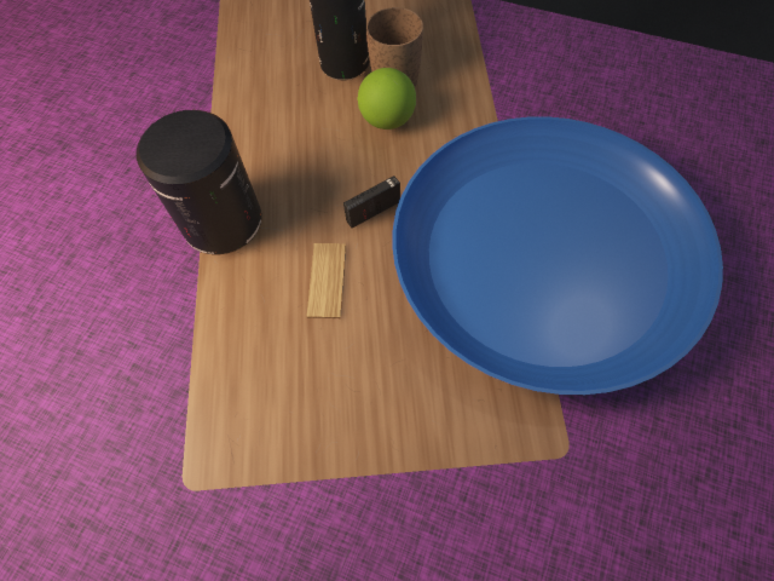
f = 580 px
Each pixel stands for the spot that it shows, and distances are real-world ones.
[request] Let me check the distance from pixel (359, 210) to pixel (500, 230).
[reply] 5 in
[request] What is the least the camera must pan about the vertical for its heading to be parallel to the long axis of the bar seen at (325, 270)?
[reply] 6°
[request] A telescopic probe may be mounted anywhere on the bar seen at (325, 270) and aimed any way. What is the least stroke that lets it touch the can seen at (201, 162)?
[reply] 2 in
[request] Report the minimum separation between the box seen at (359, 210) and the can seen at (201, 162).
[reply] 3 in
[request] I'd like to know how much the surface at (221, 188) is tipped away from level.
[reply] 90°
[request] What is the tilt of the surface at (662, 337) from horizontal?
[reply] 38°
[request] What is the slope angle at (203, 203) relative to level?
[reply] 90°
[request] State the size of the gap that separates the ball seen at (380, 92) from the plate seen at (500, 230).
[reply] 2 in
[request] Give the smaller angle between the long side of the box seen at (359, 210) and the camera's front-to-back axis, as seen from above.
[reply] 61°
